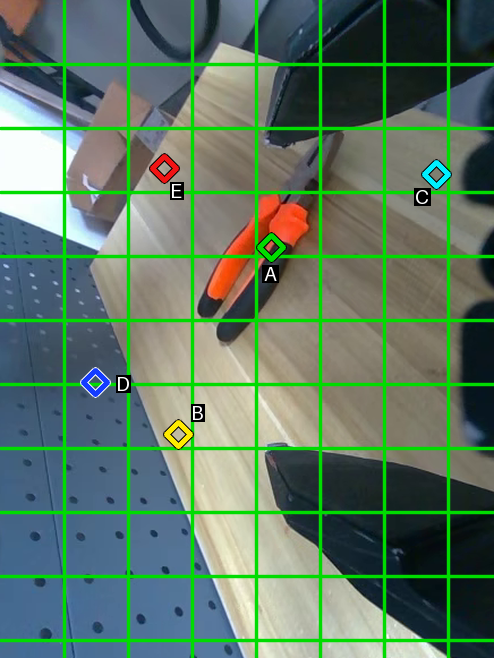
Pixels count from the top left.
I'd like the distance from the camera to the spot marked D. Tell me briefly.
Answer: 368 mm.
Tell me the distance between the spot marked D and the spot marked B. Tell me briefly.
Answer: Straight line: 89 mm.
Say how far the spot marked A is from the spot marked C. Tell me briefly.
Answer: Around 105 mm.
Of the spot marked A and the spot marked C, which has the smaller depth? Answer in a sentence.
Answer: The spot marked C is nearer the lens.
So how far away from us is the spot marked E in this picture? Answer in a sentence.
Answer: It's about 482 mm away.
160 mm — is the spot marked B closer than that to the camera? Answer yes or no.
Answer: No.
